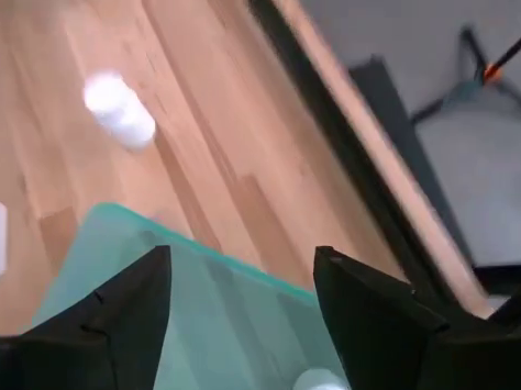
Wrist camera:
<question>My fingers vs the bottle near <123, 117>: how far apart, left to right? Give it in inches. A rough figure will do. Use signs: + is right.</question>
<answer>-3</answer>
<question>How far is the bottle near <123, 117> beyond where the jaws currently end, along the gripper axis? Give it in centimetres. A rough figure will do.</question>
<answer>19</answer>
